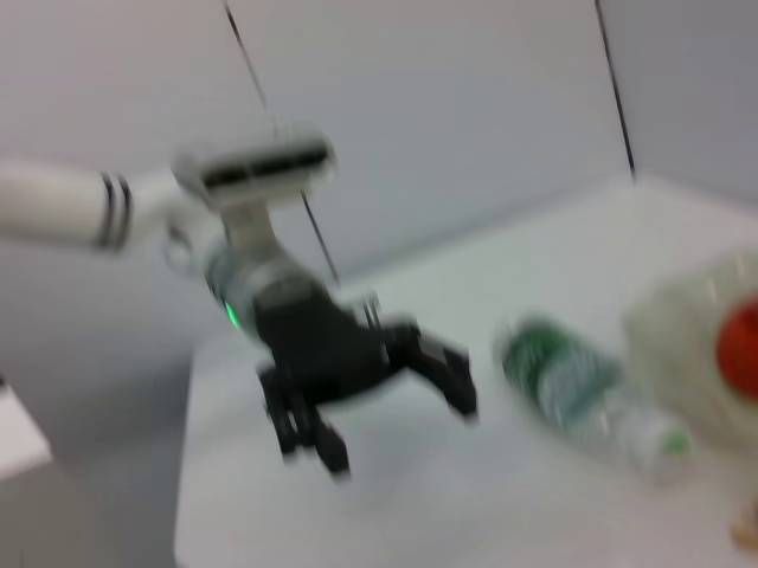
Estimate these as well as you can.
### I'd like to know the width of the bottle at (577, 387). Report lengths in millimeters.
61 millimeters

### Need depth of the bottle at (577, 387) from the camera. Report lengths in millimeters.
462 millimeters

